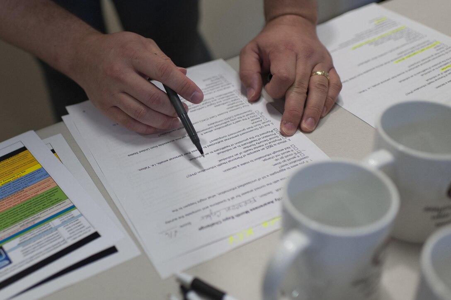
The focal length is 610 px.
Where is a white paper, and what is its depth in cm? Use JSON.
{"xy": [195, 183], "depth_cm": 60.5}
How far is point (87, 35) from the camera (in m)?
0.719
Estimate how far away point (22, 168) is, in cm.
64.2
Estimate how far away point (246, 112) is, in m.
0.702
